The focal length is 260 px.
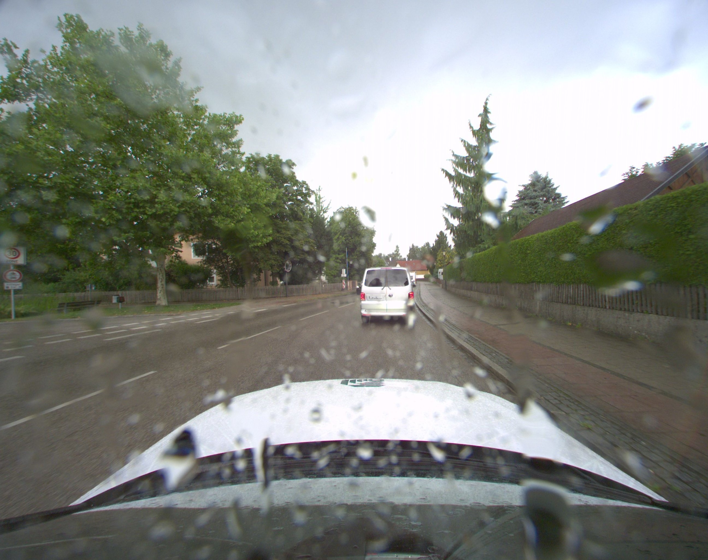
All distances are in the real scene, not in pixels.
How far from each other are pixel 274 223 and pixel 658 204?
19805 mm

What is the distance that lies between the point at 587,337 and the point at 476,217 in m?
14.1

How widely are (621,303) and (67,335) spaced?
14.8 metres

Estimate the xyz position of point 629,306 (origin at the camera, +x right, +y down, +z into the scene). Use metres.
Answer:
(5.52, 0.56, 5.40)

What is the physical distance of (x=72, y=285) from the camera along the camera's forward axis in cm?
2130

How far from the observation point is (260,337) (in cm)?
720

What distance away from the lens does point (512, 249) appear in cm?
1003

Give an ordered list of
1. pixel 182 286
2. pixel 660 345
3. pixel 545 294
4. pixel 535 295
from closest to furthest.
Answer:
pixel 660 345 < pixel 545 294 < pixel 535 295 < pixel 182 286

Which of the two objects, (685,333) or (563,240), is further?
(563,240)

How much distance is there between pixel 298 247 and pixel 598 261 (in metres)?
17.6

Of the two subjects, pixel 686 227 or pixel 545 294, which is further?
pixel 545 294

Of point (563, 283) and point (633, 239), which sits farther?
point (563, 283)

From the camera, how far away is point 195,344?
262 inches

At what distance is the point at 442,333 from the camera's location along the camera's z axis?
7294 millimetres

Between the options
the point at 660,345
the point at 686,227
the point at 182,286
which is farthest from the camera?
the point at 182,286

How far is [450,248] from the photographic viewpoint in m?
59.0

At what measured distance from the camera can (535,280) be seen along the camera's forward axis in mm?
8613

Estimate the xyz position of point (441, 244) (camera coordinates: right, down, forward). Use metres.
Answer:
(17.07, -6.94, 54.70)

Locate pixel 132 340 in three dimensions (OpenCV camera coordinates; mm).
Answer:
(-6058, 1645, 7081)

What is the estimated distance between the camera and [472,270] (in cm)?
1520

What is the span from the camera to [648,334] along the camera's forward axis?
4.96m

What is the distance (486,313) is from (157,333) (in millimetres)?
11038

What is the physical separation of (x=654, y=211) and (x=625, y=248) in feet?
2.67
